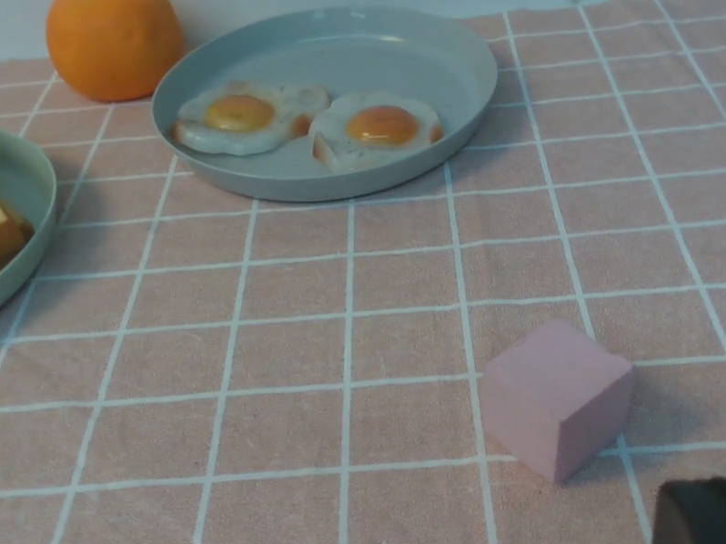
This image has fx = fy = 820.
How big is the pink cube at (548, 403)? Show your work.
Actual span: about 5.4 cm
Opposite edges: (510, 452), (596, 343)
Span in pixels = sqrt((596 - 510)^2 + (452 - 343)^2) = 139 px
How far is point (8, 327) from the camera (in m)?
0.407
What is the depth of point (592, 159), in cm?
46.7
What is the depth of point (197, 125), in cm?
50.2
